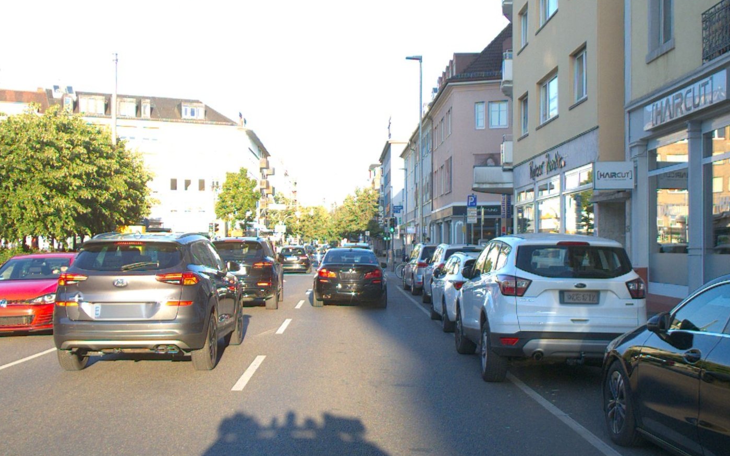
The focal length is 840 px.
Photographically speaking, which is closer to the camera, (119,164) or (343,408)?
(343,408)

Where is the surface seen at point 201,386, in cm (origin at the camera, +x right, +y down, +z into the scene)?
(-180, 166, 922)

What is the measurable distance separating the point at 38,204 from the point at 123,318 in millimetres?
26363

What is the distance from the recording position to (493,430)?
7.14 metres

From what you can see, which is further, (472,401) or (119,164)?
(119,164)

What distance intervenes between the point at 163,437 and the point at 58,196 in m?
31.6

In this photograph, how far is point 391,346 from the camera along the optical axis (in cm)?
1328

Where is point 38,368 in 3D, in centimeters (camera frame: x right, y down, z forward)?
(-419, 172, 1074)

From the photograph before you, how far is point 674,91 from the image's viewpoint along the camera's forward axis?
1715 cm

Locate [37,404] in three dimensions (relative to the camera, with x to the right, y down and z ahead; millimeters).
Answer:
(-3200, 1648, 8183)

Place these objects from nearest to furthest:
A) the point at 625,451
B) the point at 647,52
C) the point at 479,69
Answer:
the point at 625,451
the point at 647,52
the point at 479,69

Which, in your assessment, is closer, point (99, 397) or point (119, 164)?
point (99, 397)

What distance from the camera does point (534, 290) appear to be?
9.14 m

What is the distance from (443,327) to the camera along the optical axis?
16386 millimetres

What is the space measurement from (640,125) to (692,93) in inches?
132

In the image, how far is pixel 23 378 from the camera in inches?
381

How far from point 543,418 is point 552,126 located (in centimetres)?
2069

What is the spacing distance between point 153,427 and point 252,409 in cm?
108

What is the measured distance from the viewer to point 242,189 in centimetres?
6962

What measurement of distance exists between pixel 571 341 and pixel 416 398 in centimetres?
179

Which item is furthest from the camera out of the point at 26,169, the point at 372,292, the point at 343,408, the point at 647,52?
the point at 26,169

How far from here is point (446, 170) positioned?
5629 centimetres

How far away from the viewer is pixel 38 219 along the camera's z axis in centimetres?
3419
